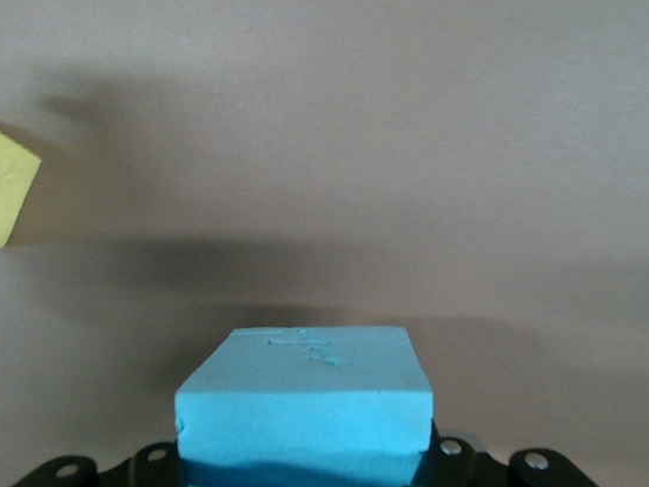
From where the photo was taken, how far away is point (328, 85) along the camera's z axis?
0.235m

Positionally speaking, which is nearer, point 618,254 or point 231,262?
point 618,254

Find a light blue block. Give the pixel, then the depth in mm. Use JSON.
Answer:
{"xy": [305, 401], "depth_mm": 108}

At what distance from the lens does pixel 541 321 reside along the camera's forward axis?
22.6 cm

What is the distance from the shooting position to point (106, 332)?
0.931ft

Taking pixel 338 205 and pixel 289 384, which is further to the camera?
pixel 338 205

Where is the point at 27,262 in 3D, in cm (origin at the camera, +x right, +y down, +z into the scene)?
(-18.4, 1.2, 29.0)

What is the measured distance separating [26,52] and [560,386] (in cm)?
35.1

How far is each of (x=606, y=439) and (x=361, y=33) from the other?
0.243 meters

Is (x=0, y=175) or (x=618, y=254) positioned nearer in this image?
(x=618, y=254)

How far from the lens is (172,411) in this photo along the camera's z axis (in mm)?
281

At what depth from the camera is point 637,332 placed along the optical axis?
0.711 ft

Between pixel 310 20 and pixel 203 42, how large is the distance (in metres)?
0.060

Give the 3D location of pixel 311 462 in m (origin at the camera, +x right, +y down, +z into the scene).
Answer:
(-0.003, 0.053, 0.110)

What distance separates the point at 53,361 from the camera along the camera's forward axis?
295 mm

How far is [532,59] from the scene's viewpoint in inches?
8.34

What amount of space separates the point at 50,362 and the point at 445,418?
0.804 feet

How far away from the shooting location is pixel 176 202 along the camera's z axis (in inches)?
10.34
